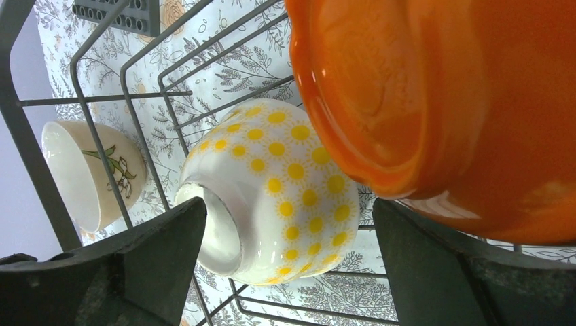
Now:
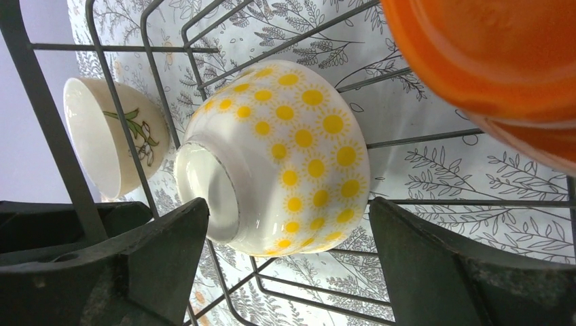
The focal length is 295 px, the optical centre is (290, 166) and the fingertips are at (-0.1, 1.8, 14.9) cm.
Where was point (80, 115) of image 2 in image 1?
[58, 155]
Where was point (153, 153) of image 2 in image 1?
[131, 186]
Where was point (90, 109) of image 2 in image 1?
[69, 149]
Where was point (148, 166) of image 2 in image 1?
[127, 198]
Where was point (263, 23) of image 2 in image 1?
[222, 66]
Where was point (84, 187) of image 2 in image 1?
[68, 220]
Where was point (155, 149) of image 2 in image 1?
[132, 182]
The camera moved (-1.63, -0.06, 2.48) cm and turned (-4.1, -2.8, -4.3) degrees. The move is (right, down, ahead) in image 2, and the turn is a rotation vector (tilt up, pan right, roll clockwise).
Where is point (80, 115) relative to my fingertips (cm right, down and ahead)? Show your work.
In image 1: (58, 155)
Lens distortion: small
Corrected for the turn = (58, 155) rotated by (4.1, 2.8, 4.3) degrees = (81, 118)
Shift in y = 118 - 115 = 3 px, too small to triangulate
Estimated depth ≈ 29.1 cm
Right of the camera ≈ -21.1 cm
Down from the camera ≈ -5.1 cm
Offset = (right, down, depth) - fingertips = (-21.1, -5.1, 29.1) - (-0.1, 1.8, 14.9) = (-21.0, -6.9, 14.2) cm
Would the fingertips close on that exact spot? no
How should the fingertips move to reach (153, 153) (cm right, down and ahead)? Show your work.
In image 1: (131, 186)
Lens distortion: small
Corrected for the turn = (131, 186) rotated by (4.1, 2.8, 4.3) degrees = (149, 154)
Shift in x = 149 - 153 = -4 px, too small to triangulate
Estimated depth ≈ 27.6 cm
Right of the camera ≈ -13.0 cm
Down from the camera ≈ -1.2 cm
Offset = (right, down, depth) - fingertips = (-13.0, -1.2, 27.6) - (-0.1, 1.8, 14.9) = (-12.9, -3.0, 12.7) cm
Would the fingertips close on that exact spot? no
